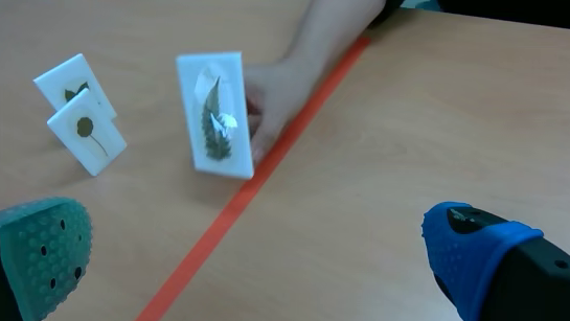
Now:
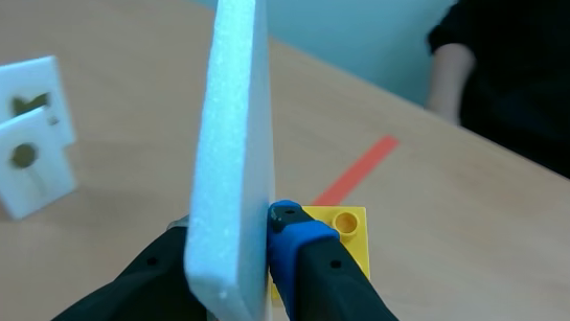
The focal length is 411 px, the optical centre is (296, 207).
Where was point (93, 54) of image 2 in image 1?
[109, 49]
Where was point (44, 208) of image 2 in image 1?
[110, 164]
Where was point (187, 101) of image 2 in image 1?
hidden
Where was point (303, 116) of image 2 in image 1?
[286, 43]
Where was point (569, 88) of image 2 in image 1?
out of view
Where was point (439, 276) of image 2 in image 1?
[415, 132]
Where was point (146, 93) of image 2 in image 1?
[158, 65]
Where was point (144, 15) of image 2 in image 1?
[139, 4]
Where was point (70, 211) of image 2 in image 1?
[128, 161]
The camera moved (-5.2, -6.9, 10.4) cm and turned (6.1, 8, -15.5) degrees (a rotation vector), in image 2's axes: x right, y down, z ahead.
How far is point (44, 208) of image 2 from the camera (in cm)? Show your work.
Match in image 1: (110, 164)
Lens distortion: small
Without the rotation = (110, 164) rotated by (-6.1, -8, 15.5) degrees = (53, 147)
Shift in y = 147 - 208 = -61 px
Pixels from centre = 147 - 207 = -60 px
Depth = (focal length · move down - pixels from centre · move ahead) / shift = (411 · (-6.9) - (-60) · 10.4) / (-61) = (-2835.9 - (-624)) / (-61) = -2211.9 / (-61) = 36.3 cm
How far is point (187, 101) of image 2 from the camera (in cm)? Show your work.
Match in image 1: hidden, so can't triangulate
Estimated depth ≈ 50.7 cm
